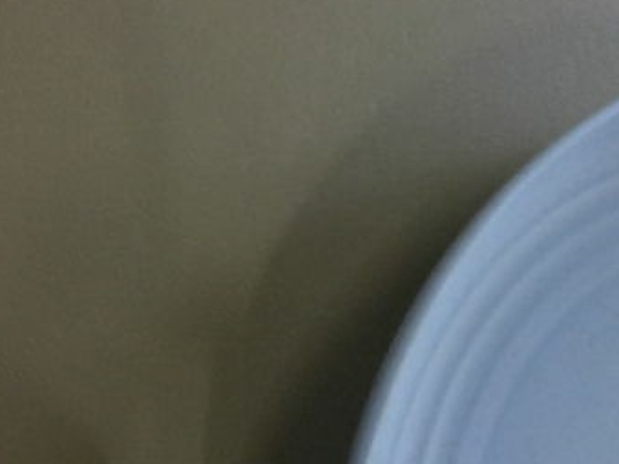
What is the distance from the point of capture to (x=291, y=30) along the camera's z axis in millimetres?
176

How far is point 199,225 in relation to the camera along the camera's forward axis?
0.560 ft

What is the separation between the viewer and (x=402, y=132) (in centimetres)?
18.7

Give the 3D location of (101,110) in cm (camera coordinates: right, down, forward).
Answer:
(-4.0, -2.3, 16.3)

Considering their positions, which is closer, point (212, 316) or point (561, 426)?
point (212, 316)

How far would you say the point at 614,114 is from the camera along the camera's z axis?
179 mm

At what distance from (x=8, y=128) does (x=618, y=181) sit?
0.132 metres

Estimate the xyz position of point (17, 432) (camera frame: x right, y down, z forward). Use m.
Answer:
(-0.054, 0.037, 0.159)

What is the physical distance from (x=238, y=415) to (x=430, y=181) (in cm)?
6.5

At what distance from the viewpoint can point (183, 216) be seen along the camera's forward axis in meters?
0.169

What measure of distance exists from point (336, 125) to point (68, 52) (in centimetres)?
5.7

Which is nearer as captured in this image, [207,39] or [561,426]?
[207,39]

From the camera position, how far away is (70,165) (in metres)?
0.161

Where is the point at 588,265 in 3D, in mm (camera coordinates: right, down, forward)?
(65, 8, 198)

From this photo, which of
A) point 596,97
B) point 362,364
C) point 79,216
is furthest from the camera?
point 596,97

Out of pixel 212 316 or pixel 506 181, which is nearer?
pixel 212 316

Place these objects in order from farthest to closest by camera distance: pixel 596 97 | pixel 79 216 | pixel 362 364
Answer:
pixel 596 97 → pixel 362 364 → pixel 79 216

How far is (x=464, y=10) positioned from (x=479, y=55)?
11 millimetres

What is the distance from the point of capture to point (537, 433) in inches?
7.77

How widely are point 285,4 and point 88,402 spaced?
8.9 centimetres

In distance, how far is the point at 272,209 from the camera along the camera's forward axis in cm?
17.6

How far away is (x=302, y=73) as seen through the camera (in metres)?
0.178

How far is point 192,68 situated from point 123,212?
3.2cm
